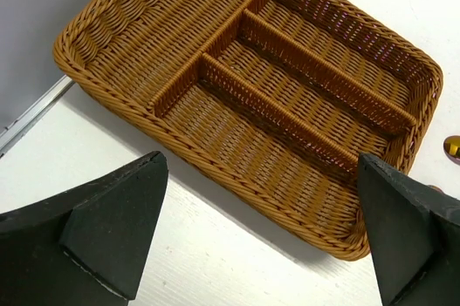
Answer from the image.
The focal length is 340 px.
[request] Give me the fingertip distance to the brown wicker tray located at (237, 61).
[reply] 32.0 centimetres from the fingertips.
